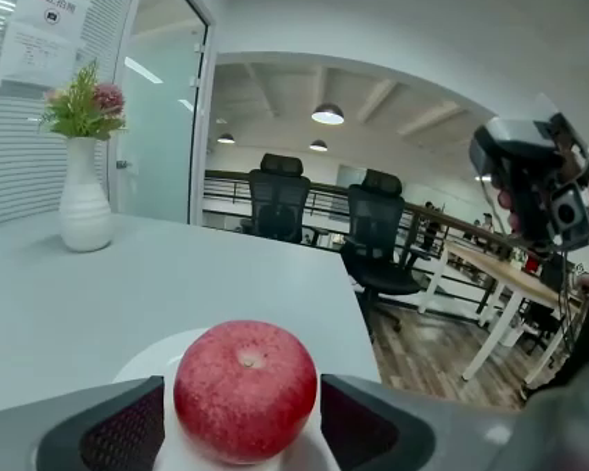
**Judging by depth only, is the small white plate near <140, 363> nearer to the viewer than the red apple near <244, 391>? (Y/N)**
N.

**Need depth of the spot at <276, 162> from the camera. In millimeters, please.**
1777

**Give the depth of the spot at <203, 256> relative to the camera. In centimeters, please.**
36.1

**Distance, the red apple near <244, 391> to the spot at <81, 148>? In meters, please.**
0.446

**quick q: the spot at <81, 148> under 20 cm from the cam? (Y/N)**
N.

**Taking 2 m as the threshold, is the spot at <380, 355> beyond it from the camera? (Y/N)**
N.

